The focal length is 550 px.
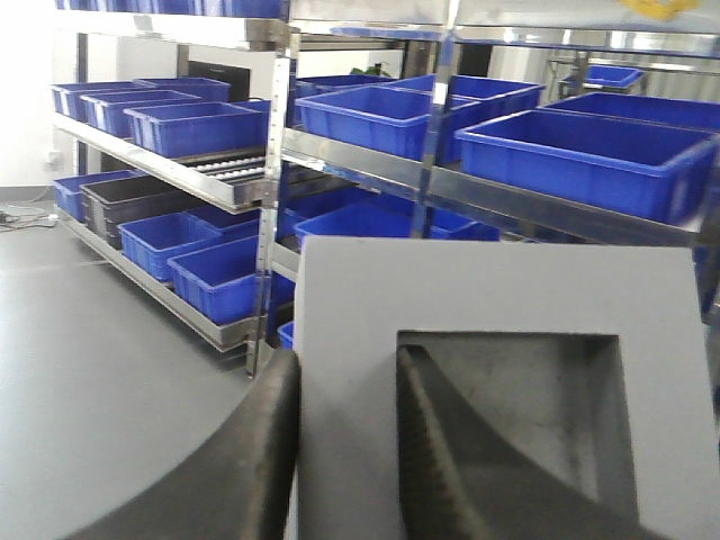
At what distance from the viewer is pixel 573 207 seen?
46.00 inches

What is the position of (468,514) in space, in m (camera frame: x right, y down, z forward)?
(0.015, 0.033, 0.069)

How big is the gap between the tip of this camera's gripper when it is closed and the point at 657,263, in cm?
8.1

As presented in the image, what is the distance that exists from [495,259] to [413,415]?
0.042 m

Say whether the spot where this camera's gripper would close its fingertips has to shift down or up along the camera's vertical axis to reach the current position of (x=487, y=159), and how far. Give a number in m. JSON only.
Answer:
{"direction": "up", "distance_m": 0.235}

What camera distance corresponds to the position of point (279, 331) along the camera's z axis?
1986 mm

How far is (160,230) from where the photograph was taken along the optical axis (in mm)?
2723

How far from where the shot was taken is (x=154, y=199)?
2.759 metres

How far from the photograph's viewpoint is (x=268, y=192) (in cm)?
197.6

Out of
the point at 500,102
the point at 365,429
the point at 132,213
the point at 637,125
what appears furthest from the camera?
the point at 132,213

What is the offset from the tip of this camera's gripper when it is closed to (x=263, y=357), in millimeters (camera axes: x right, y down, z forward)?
(-328, 394, 1997)

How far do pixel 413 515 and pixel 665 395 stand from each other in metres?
0.059

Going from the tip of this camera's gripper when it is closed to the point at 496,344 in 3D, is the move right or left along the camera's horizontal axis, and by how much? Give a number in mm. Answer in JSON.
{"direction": "right", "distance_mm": 34}

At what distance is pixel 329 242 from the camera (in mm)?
118

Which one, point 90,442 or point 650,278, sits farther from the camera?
point 90,442

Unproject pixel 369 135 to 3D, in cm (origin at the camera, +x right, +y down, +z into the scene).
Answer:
(5.7, -31.6, 158.5)

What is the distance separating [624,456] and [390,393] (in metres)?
0.051

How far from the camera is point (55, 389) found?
1947 millimetres

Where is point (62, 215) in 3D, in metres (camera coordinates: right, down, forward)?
(-1.675, -0.179, 3.256)

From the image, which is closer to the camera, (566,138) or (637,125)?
(637,125)

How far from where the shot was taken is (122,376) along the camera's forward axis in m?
2.076

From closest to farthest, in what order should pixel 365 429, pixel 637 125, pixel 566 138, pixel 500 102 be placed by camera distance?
1. pixel 365 429
2. pixel 637 125
3. pixel 566 138
4. pixel 500 102

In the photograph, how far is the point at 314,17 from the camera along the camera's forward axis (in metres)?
1.722

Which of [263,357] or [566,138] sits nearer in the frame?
[566,138]

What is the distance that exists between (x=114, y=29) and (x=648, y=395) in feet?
9.278

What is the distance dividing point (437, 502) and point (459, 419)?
13 millimetres

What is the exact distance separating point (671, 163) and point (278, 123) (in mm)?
1229
